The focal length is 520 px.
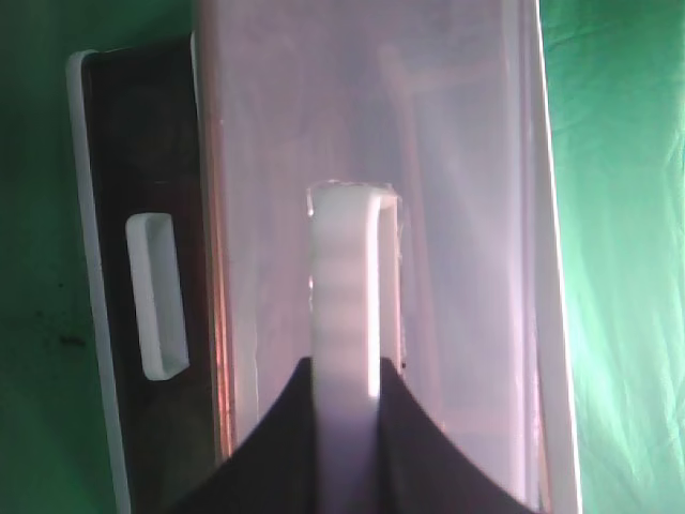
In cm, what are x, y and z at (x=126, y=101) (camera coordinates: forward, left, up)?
(37.4, 15.4, 9.6)

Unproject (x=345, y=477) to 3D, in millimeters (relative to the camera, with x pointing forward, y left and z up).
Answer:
(93, 0, -42)

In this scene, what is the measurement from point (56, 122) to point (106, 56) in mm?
60

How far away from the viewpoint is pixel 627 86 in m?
0.51

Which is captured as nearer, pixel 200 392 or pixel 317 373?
pixel 317 373

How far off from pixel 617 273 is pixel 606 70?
0.20 metres

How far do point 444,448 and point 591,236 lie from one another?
0.49 meters

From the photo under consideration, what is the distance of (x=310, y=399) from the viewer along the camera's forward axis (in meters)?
0.09

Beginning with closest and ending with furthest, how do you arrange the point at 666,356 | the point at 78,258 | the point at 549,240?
1. the point at 549,240
2. the point at 78,258
3. the point at 666,356

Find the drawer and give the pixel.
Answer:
(460, 214)

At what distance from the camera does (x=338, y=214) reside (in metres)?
0.10

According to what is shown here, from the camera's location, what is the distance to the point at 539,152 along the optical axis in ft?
1.03

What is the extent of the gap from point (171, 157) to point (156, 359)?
0.14m

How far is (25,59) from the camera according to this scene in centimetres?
35.2

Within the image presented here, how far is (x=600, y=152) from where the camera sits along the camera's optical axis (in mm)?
514

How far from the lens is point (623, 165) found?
0.51 m

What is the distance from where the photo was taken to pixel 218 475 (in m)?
0.07

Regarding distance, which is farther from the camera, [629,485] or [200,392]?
[629,485]
